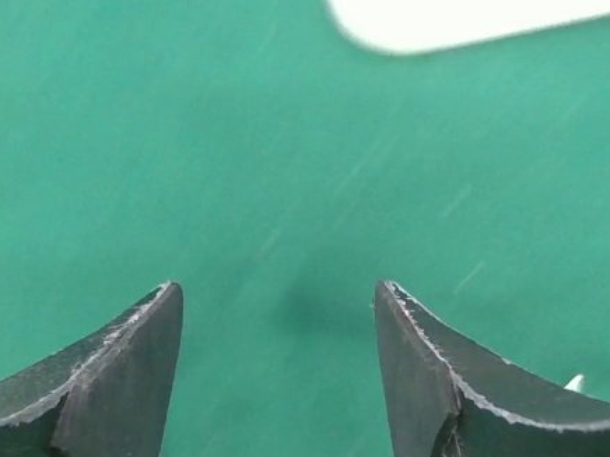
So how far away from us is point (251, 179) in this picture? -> 0.236 m
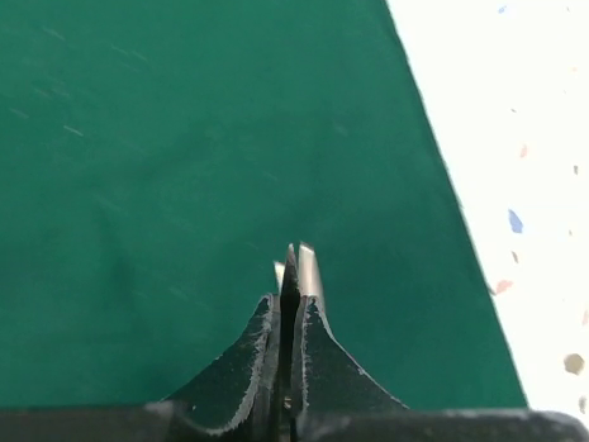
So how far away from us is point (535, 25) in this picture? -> 0.351 m
